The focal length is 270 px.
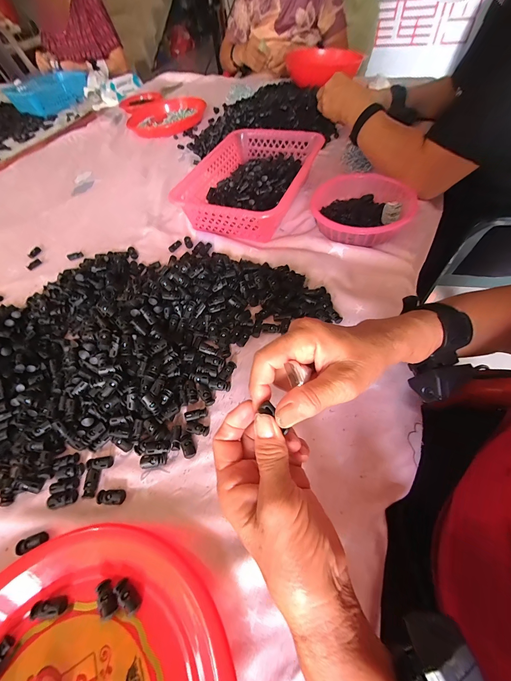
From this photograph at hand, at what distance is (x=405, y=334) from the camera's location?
0.244 m

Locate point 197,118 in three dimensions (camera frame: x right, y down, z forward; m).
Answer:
(-0.178, -0.677, 0.833)

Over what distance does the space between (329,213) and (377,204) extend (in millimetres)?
94

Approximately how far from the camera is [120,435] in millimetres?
317

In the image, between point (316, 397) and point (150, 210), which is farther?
point (150, 210)

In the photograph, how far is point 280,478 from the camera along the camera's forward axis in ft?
0.594

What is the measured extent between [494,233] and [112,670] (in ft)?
2.613

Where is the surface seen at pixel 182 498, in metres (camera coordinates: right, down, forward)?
(-0.076, 0.164, 0.285)

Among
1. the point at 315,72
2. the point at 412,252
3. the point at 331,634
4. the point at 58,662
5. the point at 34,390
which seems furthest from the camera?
the point at 315,72

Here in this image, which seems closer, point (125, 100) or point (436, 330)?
point (436, 330)

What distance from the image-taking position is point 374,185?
500 millimetres

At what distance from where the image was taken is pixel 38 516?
287 mm

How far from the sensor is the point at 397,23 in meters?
1.401

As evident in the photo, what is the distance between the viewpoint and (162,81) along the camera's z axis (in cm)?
107.5

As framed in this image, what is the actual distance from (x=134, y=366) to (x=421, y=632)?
0.346 meters

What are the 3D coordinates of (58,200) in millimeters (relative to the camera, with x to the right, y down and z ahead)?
(-473, -335, 656)

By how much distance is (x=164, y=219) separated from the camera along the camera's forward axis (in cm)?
57.4

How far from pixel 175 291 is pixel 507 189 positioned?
62.4cm

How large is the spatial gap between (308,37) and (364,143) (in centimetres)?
79.5

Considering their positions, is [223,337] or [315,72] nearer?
[223,337]

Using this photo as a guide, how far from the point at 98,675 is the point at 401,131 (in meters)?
0.801

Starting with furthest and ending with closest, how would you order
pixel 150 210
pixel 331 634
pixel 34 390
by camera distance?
pixel 150 210 > pixel 34 390 > pixel 331 634

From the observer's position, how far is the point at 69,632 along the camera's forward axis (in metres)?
0.233
